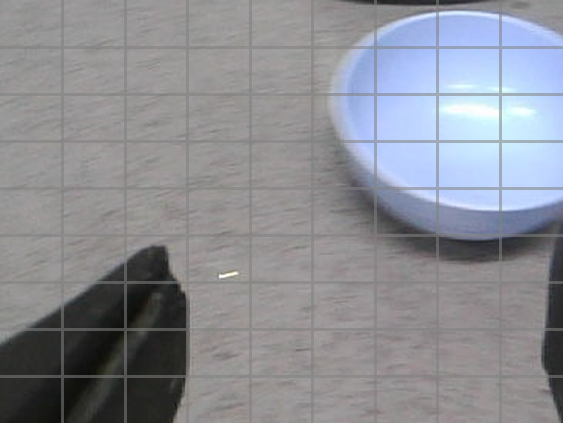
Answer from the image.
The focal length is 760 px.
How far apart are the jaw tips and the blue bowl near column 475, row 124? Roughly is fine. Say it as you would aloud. thirty centimetres
